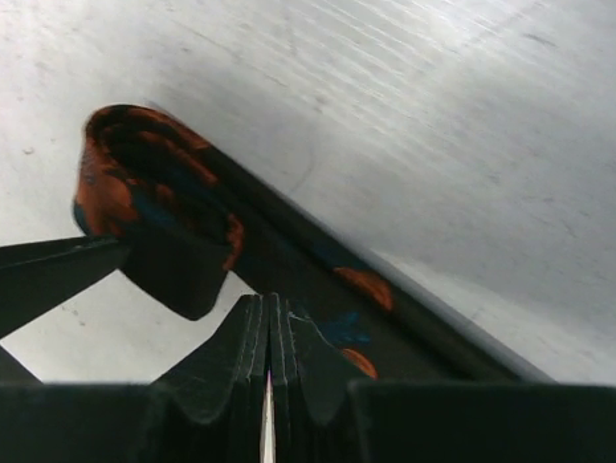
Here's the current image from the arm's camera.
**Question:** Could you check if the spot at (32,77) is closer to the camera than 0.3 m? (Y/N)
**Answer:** Y

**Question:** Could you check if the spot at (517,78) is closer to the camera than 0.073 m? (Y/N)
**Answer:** N

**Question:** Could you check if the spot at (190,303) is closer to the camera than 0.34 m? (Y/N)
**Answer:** Y

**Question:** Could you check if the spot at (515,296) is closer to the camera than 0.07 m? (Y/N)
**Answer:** N

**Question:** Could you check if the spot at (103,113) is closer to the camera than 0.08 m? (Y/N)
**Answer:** N

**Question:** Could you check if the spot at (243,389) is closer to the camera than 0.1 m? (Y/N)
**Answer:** Y

